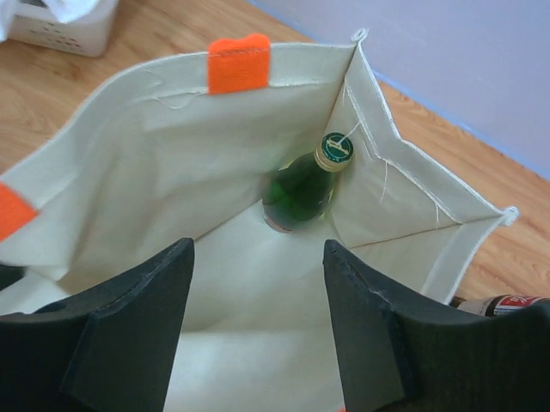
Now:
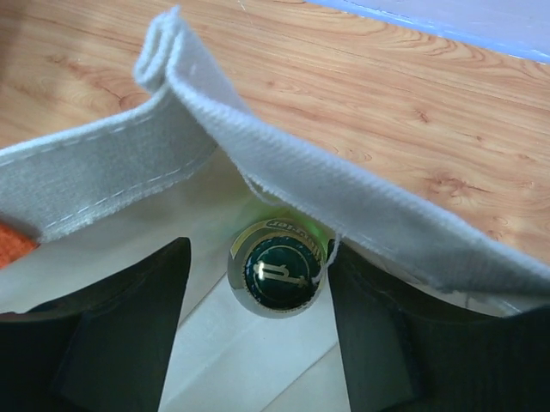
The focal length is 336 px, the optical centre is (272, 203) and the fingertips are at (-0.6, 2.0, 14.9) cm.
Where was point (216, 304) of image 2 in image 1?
[243, 222]
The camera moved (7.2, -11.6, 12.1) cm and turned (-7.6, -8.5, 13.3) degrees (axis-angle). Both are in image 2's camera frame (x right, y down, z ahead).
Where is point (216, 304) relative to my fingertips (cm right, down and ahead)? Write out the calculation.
Match in image 1: (243, 222)
Lens distortion: small
With the camera's turn undone = (243, 222) rotated by (7.6, 8.5, -13.3) degrees = (293, 178)
Disparity in y = 178 - 304 = -126 px
Pixels from centre = 178 - 203 = -25 px
Depth = (focal length * move down - pixels from centre * move ahead) / disparity = (336 * (-11.6) - (-25) * 12.1) / (-126) = (-3897.6 - (-302.5)) / (-126) = -3595.1 / (-126) = 28.5 cm
Right of the camera = (x - centre x) * depth / focal length = (216 - 272) * 28.5 / 336 = -4.8 cm
Down from the camera = (y - centre y) * depth / focal length = (304 - 203) * 28.5 / 336 = 8.6 cm
Offset = (right, down, depth) - fingertips = (-4.8, 8.6, 28.5) - (-0.6, 2.0, 14.9) = (-4.2, 6.6, 13.6) cm
Between the fingers? no
